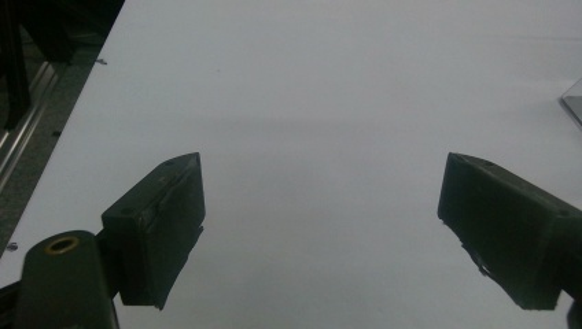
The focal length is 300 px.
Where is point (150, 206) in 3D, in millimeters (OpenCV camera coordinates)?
(-30, 9, 63)

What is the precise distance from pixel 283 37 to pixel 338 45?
43mm

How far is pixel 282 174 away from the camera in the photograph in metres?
0.16

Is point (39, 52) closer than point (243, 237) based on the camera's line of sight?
No

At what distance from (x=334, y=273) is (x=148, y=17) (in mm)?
229

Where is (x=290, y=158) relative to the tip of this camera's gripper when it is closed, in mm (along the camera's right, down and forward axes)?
(-10, -6, 55)

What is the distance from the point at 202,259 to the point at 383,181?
10.0 centimetres

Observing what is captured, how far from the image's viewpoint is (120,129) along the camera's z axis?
167 millimetres

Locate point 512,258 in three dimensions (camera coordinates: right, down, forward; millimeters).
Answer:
(56, 24, 75)

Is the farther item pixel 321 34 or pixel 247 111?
pixel 321 34

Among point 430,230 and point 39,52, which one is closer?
point 430,230

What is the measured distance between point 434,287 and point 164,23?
0.25m

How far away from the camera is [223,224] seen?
5.58 inches

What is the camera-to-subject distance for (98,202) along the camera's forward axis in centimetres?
14.2

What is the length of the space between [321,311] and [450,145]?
0.13 metres

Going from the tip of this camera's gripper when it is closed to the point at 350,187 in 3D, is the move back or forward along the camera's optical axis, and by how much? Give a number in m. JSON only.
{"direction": "forward", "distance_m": 0.047}

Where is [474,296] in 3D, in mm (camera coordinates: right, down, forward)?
(82, 59, 132)

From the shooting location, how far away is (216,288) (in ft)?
0.41

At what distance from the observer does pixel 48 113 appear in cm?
100.1

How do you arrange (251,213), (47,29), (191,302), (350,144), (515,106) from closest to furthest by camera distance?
(191,302), (251,213), (350,144), (515,106), (47,29)

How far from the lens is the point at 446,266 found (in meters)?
0.14

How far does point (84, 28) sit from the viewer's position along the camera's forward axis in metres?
1.13

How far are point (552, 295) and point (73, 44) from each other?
152.0 cm

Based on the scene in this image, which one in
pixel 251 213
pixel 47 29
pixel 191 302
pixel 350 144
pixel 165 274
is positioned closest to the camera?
pixel 165 274

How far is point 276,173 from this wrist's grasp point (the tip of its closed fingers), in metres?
0.05

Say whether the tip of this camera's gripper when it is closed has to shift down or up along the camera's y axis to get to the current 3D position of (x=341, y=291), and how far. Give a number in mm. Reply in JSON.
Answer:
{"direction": "down", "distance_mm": 53}

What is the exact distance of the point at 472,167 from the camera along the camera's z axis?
8.6 cm
